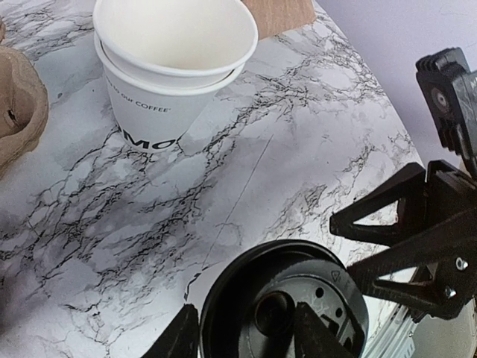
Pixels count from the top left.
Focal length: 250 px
In the left-right direction, the cup at <176, 44> is displaced from the claw by 5 cm to the left.
Moving straight along its axis, the tool tip reaches the level of the cup at <176, 44> after 11 cm.
To be aimed dead at the cup at <176, 44>, I should move in my camera view up.
